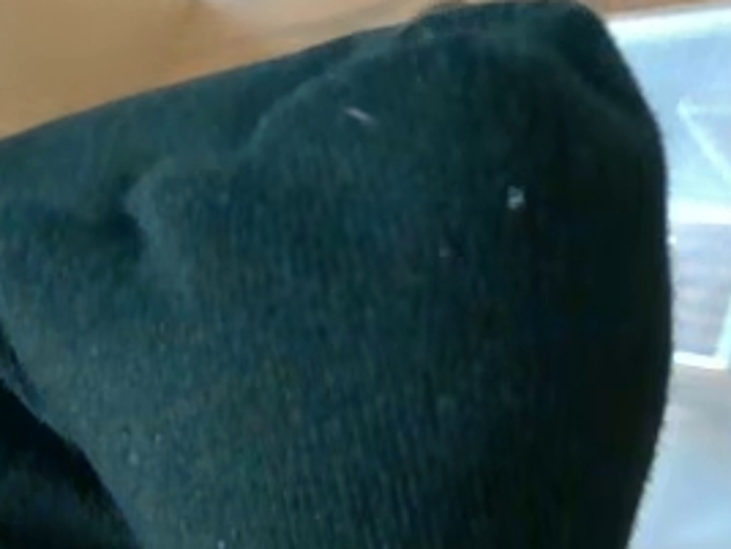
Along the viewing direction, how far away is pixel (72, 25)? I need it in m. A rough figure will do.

Its depth is about 0.84 metres.

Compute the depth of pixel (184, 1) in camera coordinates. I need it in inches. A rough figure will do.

Maybe 36 inches.

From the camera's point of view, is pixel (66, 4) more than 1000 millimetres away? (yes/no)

No.

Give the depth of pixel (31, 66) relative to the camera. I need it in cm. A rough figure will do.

I'd say 82 centimetres.

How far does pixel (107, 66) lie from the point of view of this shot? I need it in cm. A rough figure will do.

That's 86 centimetres.

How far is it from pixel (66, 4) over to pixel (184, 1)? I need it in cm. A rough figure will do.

About 12 centimetres, straight-line.

